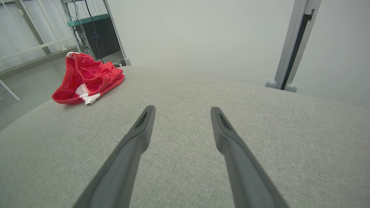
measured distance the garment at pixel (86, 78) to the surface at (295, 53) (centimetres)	67.9
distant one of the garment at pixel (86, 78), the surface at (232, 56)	surface at (232, 56)
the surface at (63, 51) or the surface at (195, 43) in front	surface at (195, 43)
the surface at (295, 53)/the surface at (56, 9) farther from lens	surface at (56, 9)
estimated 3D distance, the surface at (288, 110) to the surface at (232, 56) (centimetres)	41.5
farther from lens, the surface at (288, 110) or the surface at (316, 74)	surface at (316, 74)
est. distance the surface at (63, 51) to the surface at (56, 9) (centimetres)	60.8
